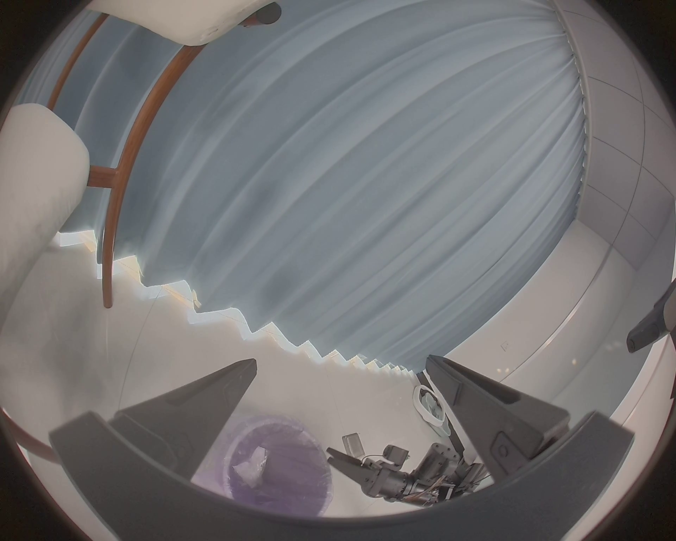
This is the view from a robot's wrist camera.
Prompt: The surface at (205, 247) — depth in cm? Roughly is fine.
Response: About 49 centimetres.

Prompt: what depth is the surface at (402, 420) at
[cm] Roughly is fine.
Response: About 102 centimetres.

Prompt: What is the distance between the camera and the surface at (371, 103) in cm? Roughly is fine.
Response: About 33 centimetres.

